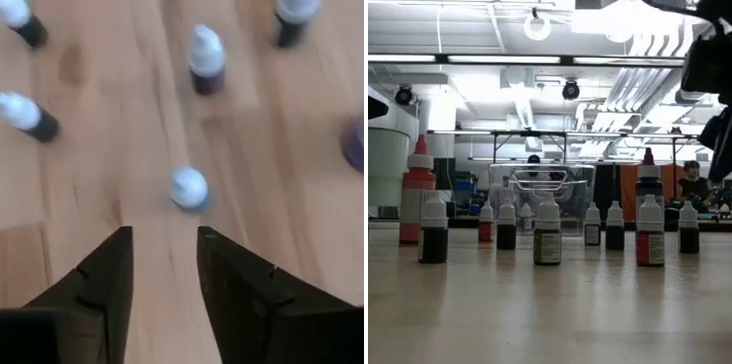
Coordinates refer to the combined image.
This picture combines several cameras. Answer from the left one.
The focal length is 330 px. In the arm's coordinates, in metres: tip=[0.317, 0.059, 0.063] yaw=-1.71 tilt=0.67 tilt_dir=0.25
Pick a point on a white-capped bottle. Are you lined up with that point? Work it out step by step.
White-capped bottle: at (189, 187)
Going straight down, the gripper lands at: (190, 249)
Gap right in the image ≈ 0.005 m
Gap up in the image ≈ 0.024 m
Image right, in the arm's axes = (cos(yaw), sin(yaw)) = (cos(-1.71), sin(-1.71)) = (-0.139, -0.990)
Image up, in the arm's axes = (-sin(yaw), cos(yaw)) = (0.990, -0.139)
Move = gap right · image right + gap up · image up = 0.005 · (-0.139, -0.990) + 0.024 · (0.990, -0.139) = (0.023, -0.008) m
Target = tip + move = (0.317, 0.059) + (0.023, -0.008) = (0.340, 0.051) m
Length of the move = √(0.023² + (-0.008)²) = 0.024 m
Lined up (within 0.02 m)? 0.024 ≥ 0.02, so no
